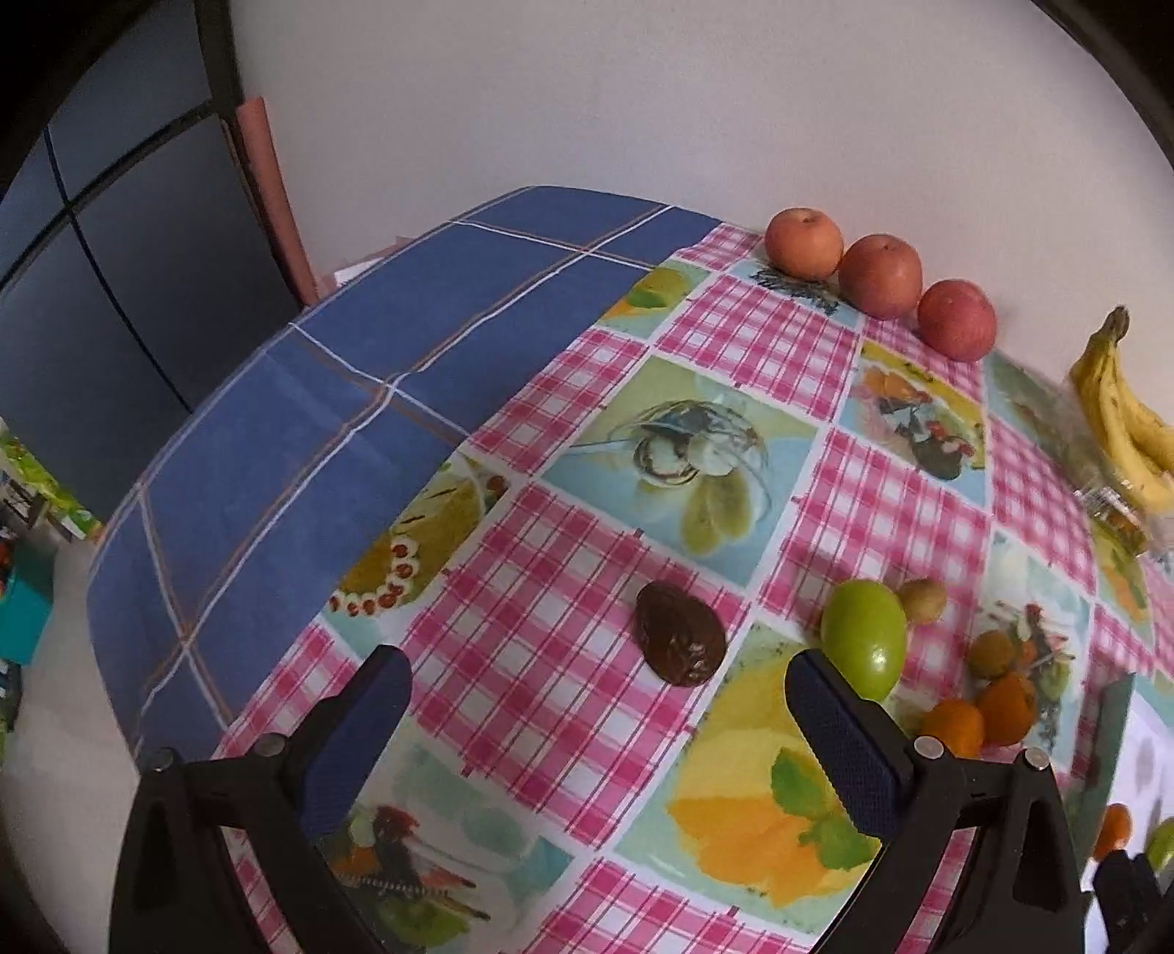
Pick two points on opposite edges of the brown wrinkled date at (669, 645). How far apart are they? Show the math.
True size ≈ 3.1 cm
Edges: (654, 671), (697, 598)
Size in pixels = √((697 − 654)² + (671 − 598)²) = 85 px
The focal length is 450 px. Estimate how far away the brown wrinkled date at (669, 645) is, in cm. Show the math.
Depth = focal length × true size / size in pixels = 450 × 3.1 / 85 = 16.4 cm
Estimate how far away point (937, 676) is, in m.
0.16
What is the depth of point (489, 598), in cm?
19.4
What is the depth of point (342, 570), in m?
0.20
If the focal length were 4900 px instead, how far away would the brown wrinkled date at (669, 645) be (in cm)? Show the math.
Depth = focal length × true size / size in pixels = 4900 × 3.1 / 85 = 178.7 cm
